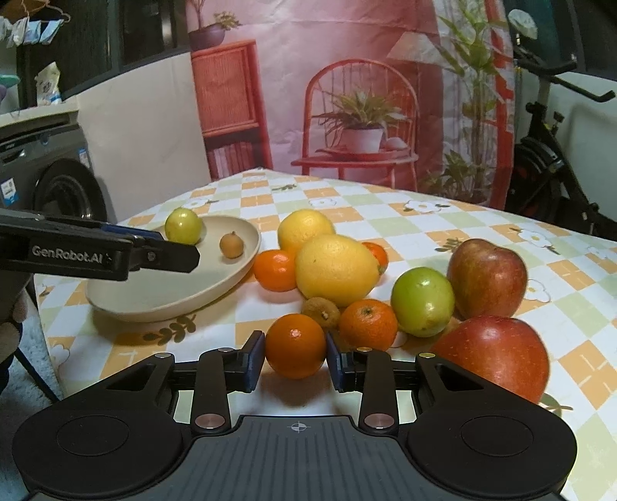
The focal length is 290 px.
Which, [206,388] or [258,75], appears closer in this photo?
[206,388]

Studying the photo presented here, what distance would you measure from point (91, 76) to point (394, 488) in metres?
1.735

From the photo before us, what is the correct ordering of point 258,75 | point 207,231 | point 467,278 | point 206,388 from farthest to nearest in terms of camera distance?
point 258,75 → point 207,231 → point 467,278 → point 206,388

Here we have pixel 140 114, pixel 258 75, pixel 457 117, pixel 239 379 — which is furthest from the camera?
pixel 140 114

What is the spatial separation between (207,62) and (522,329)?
38.80 inches

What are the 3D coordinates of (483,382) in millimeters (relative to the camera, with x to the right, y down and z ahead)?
(54, 33, 65)

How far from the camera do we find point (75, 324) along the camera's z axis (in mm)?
231

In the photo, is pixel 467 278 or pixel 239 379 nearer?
pixel 239 379

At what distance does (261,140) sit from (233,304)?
0.769 m

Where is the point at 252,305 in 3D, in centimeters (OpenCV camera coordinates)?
(-3.6, 3.1, 24.0)

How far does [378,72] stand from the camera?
0.767 meters

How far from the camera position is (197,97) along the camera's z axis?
77.0 centimetres

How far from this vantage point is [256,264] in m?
0.246

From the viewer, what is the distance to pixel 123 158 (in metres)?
1.099

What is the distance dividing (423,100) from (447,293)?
3.185 feet

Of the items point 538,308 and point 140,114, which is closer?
point 538,308

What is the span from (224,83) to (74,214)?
88.4 cm

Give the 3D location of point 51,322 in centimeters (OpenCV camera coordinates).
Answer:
(-27.8, 6.1, 23.5)

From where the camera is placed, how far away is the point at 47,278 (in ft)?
1.067

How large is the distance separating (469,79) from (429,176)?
1.477 ft

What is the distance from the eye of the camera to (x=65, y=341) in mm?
208

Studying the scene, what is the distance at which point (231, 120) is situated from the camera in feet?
2.682

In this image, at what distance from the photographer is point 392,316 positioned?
171mm
